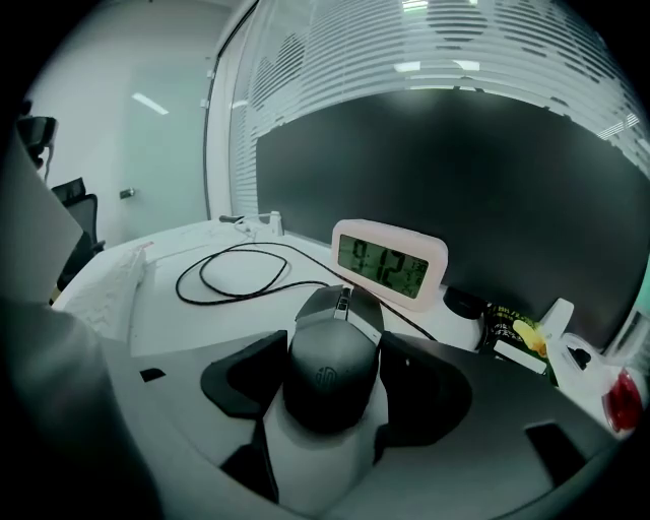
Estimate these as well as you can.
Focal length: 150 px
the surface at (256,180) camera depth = 386 mm.
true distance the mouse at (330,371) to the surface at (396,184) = 205 mm.
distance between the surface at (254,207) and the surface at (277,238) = 306 mm.
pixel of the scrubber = Not found.
